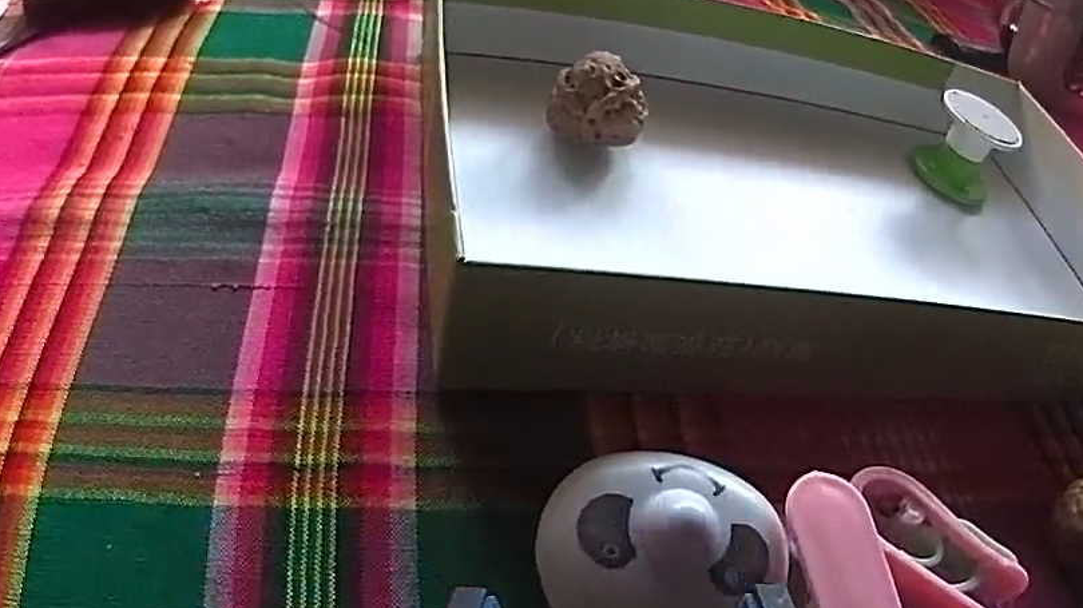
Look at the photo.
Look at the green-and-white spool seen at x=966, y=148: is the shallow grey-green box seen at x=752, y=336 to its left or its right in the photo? Left.
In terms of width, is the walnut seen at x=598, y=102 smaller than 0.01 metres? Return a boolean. False
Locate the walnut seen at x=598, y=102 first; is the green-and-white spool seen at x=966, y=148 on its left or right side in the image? Right.
